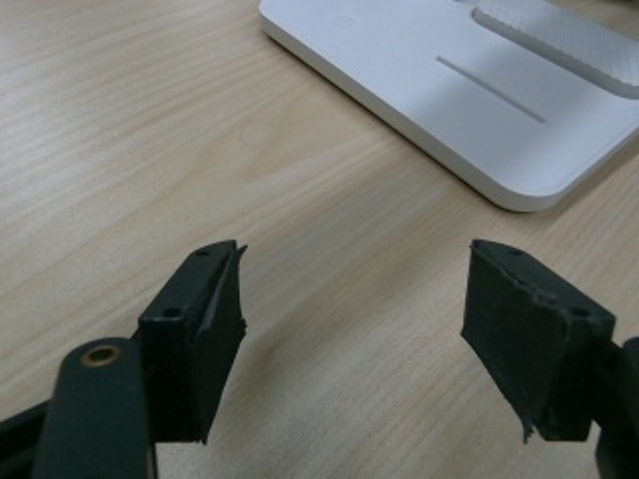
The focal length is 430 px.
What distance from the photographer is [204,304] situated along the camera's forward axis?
7.2 centimetres

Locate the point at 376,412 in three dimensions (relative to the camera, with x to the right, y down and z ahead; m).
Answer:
(0.014, 0.044, 0.110)

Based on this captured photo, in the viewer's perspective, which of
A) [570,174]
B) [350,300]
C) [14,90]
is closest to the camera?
[350,300]

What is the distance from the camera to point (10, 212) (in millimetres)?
142

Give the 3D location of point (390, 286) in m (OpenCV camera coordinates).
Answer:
(0.022, 0.014, 0.133)

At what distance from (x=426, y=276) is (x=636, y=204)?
93 millimetres

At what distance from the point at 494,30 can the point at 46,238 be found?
0.681 feet

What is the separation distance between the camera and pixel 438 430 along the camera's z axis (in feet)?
0.356

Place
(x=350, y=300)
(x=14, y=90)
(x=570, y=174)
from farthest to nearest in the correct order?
(x=14, y=90) → (x=570, y=174) → (x=350, y=300)

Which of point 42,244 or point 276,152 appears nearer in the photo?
point 42,244

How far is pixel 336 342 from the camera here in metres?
0.121

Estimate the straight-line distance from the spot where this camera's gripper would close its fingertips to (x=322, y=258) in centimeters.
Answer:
2.7

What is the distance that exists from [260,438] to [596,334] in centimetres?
7.7

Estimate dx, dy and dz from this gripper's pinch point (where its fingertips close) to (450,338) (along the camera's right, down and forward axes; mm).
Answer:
(27, 22, 12)

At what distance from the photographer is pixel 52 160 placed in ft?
0.517

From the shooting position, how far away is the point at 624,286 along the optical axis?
0.139 m

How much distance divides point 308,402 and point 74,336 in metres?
0.066

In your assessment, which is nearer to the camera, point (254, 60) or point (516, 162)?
point (516, 162)

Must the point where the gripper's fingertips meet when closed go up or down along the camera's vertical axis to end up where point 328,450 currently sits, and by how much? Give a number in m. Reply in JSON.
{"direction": "down", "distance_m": 0.044}

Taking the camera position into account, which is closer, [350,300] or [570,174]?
[350,300]

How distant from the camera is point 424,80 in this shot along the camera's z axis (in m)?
0.179

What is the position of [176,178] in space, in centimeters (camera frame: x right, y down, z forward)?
(-5.1, -2.2, 15.6)

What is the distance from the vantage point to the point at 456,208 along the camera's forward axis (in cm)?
15.5

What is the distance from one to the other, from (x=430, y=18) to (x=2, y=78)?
0.196 meters

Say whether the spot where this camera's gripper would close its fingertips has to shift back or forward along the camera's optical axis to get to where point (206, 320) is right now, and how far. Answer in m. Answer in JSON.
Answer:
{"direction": "back", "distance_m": 0.042}

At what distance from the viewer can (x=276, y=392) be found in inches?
4.40

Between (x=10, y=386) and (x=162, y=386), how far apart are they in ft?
0.232
